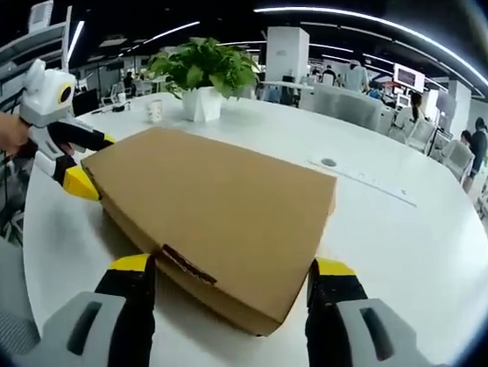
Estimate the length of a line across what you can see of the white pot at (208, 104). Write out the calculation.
Actual size ≈ 14.5 cm
Edge pixels: (182, 104), (222, 104)
Apparent size = 222 − 182 = 40 px
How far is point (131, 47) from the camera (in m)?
4.871
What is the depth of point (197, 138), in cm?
23.6
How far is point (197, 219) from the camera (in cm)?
11.9
